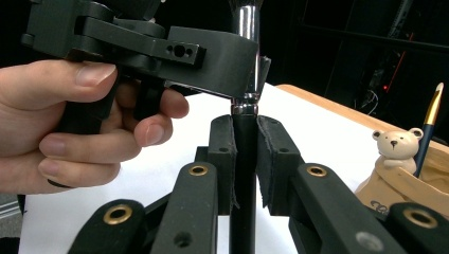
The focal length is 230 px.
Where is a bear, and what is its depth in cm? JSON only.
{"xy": [398, 142], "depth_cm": 18.5}
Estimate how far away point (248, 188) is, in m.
0.092
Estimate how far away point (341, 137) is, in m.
0.380
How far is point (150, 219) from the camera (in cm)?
6.0
